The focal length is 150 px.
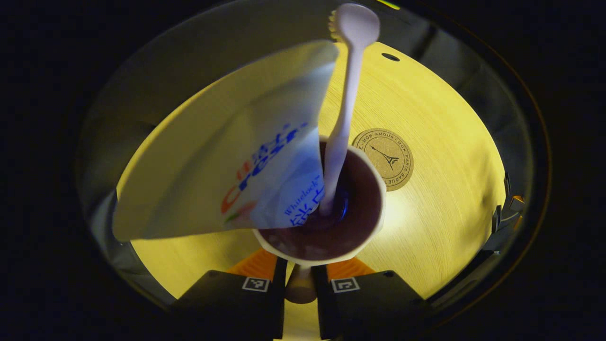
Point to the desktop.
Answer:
(450, 199)

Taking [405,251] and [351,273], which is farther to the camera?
[405,251]

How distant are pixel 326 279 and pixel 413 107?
304 millimetres

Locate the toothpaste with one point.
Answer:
(236, 151)

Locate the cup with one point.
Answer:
[326, 222]

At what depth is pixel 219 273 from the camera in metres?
0.06

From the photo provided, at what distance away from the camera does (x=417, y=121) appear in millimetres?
186

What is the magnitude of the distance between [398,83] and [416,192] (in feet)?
0.81

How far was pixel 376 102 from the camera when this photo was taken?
19.9 cm

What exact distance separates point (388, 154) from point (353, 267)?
0.532 feet

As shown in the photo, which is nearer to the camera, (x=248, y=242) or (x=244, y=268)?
(x=244, y=268)

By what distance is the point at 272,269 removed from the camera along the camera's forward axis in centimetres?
8.2

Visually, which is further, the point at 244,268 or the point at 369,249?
the point at 369,249

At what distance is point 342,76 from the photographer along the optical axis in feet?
0.72

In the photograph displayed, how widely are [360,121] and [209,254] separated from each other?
32.0cm

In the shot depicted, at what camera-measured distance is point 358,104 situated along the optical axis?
0.658 ft

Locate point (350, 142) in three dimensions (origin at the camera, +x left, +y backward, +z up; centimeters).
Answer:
(-6.3, -18.8, 4.7)

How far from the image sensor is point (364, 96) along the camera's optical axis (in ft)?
0.67

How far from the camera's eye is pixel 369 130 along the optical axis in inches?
7.39

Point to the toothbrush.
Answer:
(343,118)

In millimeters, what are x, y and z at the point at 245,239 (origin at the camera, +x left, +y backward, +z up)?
(74, -171, -96)

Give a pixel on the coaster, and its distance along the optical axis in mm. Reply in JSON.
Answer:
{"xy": [384, 159], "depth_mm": 176}
